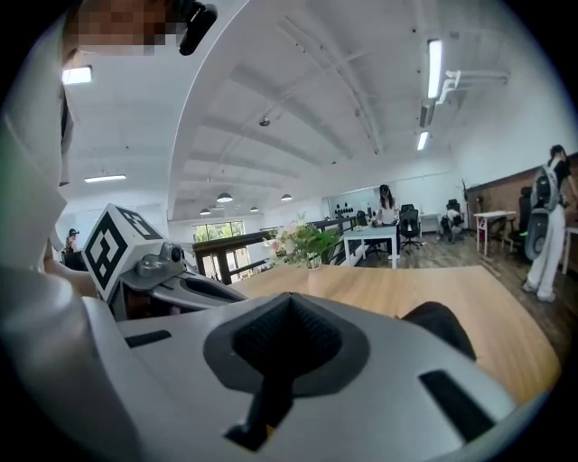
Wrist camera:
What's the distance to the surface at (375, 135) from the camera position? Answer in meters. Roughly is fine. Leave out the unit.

3.3

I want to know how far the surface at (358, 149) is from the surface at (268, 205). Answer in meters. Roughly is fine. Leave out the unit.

4.4

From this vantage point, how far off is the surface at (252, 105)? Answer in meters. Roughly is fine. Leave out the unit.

2.3

